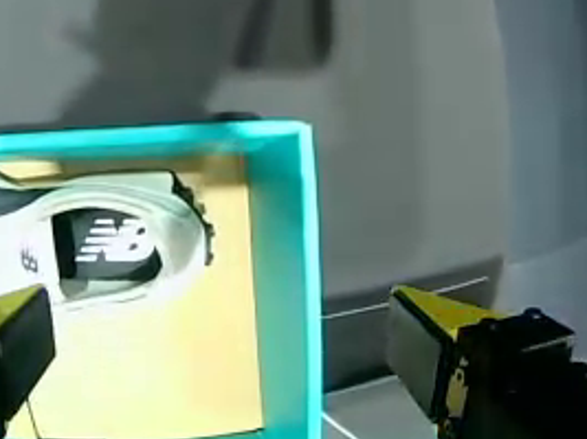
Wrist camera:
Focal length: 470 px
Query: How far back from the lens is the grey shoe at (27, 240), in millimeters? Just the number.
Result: 241
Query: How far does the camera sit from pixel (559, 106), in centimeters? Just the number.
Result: 146.3
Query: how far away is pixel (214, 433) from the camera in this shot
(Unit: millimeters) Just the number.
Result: 405
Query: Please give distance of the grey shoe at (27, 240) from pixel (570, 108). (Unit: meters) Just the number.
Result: 1.768
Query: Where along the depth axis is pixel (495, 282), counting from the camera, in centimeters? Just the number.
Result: 48.6
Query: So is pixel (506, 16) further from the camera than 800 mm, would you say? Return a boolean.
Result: True
